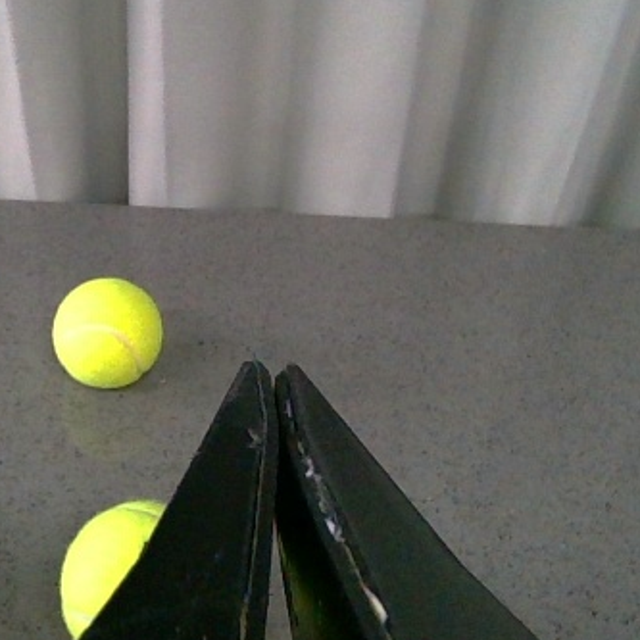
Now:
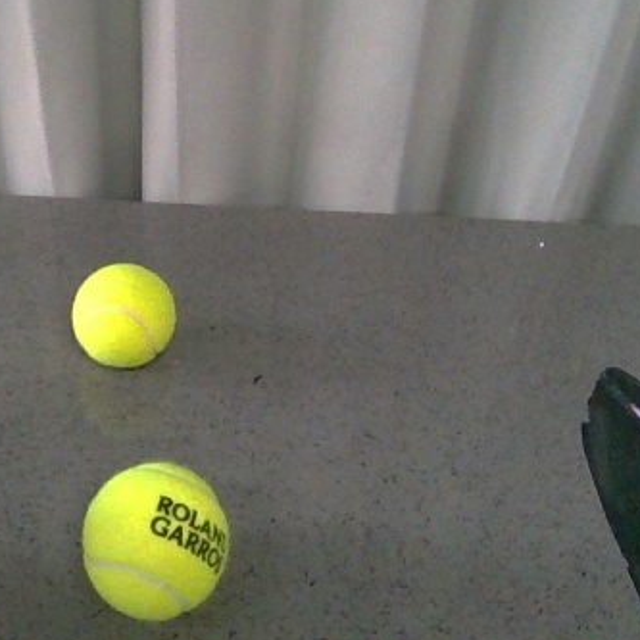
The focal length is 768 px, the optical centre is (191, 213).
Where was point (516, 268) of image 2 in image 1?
[517, 276]
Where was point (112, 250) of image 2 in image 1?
[97, 259]
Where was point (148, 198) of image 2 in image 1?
[135, 202]
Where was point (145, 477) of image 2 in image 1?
[127, 519]
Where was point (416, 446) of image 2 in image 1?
[415, 472]
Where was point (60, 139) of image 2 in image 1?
[42, 142]
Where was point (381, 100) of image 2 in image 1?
[377, 101]
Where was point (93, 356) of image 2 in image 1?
[75, 377]
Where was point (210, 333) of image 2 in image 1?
[199, 349]
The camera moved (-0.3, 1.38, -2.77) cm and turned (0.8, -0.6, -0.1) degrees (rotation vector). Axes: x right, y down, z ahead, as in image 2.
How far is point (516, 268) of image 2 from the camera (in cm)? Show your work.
Same point in image 1: (517, 276)
Lens distortion: small
Without the rotation = (517, 276) rotated by (-0.8, 0.6, 0.1) degrees = (527, 288)
Shift in y = 288 - 268 = 20 px
Pixels from centre = 288 - 213 = 75 px
Depth = (focal length × move down - pixels from centre × move ahead) / shift = (768 × 1.38 - 75 × (-2.77)) / 20 = (1059.84 - (-207.75)) / 20 = 1267.59 / 20 = 63.4 cm
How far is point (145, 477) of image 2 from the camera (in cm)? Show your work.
Same point in image 1: (127, 519)
Lens distortion: small
Without the rotation = (127, 519) rotated by (-0.8, 0.6, 0.1) degrees = (134, 531)
Shift in y = 531 - 477 = 54 px
Pixels from centre = 531 - 213 = 318 px
Depth = (focal length × move down - pixels from centre × move ahead) / shift = (768 × 1.38 - 318 × (-2.77)) / 54 = (1059.84 - (-880.86)) / 54 = 1940.7 / 54 = 35.9 cm
